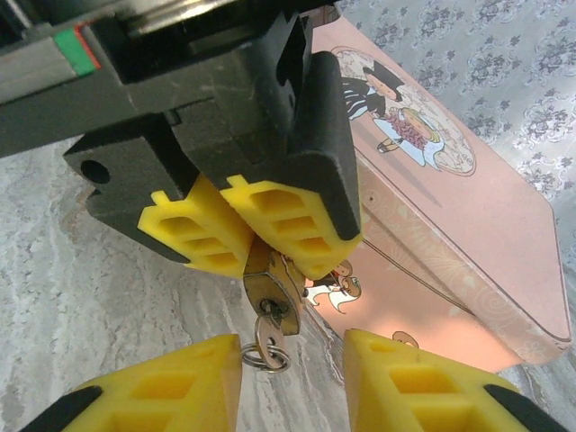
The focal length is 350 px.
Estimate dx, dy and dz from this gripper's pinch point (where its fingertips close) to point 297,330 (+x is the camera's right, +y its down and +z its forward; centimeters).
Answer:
(0.2, 0.0, 1.7)

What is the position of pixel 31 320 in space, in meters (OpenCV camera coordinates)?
(-0.092, 0.038, 0.125)

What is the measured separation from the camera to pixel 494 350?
0.152 meters

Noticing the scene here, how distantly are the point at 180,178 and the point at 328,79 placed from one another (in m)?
0.043

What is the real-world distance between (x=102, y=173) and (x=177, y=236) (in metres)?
0.025

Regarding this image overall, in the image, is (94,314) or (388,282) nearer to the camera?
(94,314)

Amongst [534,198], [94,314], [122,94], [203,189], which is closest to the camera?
[122,94]

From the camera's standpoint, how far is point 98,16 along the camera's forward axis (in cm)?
4.9

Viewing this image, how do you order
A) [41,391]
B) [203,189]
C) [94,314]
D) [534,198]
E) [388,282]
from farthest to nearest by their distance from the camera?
[534,198] → [388,282] → [94,314] → [41,391] → [203,189]

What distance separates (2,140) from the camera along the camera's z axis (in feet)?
0.212

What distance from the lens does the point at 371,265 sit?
0.161 meters

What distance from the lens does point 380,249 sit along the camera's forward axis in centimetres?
15.4

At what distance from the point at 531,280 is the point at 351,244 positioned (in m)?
0.114

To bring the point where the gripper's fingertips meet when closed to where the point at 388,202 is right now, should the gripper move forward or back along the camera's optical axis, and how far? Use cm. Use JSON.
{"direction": "forward", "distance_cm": 4.9}

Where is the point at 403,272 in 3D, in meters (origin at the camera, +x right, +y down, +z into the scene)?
(0.051, 0.025, 0.156)

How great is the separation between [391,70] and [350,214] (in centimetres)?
22.2

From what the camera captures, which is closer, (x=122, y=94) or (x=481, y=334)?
(x=122, y=94)

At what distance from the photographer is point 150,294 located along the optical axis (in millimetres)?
153

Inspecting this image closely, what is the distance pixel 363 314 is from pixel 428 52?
0.542m

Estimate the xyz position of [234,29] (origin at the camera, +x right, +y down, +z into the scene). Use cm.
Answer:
(-0.9, -3.0, 5.6)

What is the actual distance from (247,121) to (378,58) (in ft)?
0.808

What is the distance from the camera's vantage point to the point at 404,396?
2.38 inches

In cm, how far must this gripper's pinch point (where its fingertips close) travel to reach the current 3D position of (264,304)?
1.6

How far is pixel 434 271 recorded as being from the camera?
148 mm

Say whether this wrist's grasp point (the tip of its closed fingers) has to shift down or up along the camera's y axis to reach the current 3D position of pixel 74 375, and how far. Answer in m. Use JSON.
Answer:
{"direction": "down", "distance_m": 0.020}

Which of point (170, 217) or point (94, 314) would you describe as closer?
point (170, 217)

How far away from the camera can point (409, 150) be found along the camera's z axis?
0.180 m
